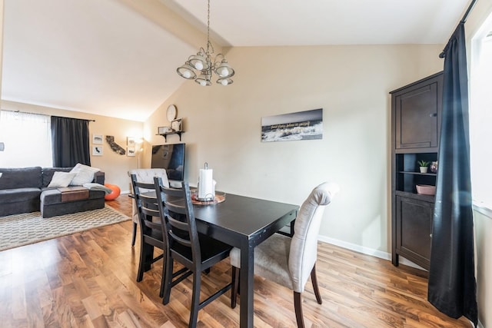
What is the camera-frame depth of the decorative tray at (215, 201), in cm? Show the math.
Edge pixels: (191, 197), (225, 200)
Real size parallel to the image plane ~ 33.4 cm
Apparent size = sqrt((225 - 191)**2 + (200 - 197)**2) = 34 px
Focal length ~ 190 px
Distance = focal length * real size / apparent size = 190 * 33.4 / 34 = 186.6 cm
